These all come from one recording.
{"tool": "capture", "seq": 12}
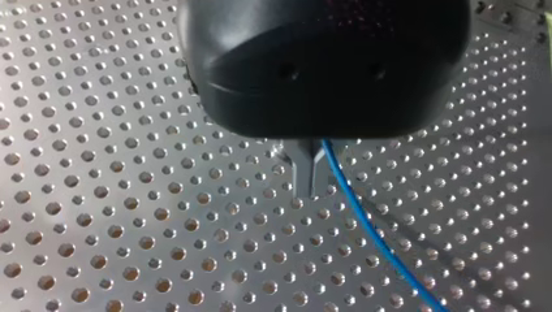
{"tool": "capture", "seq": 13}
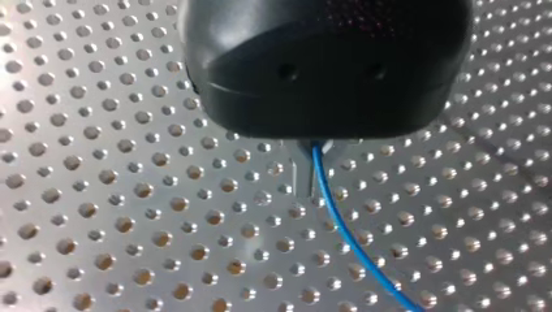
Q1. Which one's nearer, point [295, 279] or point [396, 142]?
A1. point [295, 279]

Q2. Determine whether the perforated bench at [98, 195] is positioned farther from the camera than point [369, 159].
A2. no

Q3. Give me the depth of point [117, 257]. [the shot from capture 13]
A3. 19.7 cm

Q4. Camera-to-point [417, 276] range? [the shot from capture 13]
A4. 21.6 cm

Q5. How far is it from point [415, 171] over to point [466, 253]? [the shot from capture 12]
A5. 6.9 cm

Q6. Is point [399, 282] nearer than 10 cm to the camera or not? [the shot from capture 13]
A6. no

